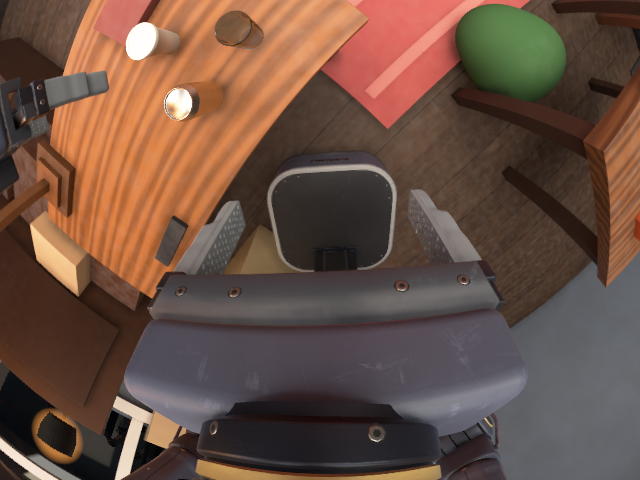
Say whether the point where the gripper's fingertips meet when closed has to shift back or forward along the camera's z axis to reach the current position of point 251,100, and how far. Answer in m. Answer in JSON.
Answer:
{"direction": "forward", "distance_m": 0.258}

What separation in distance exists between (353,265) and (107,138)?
896 millimetres

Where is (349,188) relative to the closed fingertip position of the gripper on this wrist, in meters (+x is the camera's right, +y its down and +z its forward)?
(0.100, -0.159, 0.707)

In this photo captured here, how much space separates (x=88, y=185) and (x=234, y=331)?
32.25 inches

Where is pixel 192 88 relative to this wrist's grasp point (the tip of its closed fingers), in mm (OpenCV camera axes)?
(-197, -209, 141)

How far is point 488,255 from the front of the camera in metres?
1.36

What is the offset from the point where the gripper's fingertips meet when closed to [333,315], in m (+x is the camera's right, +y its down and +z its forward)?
(0.001, 0.041, -0.098)

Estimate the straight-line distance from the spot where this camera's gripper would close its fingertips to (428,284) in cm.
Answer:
10.3

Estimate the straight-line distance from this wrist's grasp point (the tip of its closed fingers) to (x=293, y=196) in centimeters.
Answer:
74.9

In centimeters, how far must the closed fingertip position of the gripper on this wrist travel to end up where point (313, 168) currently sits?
70.5

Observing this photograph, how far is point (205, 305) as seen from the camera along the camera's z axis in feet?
0.23

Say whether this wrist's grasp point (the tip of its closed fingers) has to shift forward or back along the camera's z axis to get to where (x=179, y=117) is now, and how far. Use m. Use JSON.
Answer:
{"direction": "forward", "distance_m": 0.158}

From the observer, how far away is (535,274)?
146.4cm

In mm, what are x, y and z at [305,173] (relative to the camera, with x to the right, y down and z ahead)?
(-49, -227, 840)

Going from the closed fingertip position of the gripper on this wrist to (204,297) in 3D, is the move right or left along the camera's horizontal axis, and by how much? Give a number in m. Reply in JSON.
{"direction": "left", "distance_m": 0.039}

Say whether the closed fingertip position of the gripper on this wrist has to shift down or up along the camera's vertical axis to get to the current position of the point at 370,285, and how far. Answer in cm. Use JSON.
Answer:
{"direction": "down", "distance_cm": 3.5}

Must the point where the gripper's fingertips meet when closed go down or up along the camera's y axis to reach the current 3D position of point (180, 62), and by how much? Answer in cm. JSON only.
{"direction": "up", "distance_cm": 33.2}

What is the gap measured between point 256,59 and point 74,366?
3.844 ft

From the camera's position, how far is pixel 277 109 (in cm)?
43.2

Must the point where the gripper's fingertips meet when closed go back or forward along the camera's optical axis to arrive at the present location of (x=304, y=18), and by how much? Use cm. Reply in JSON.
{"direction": "forward", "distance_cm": 16.4}
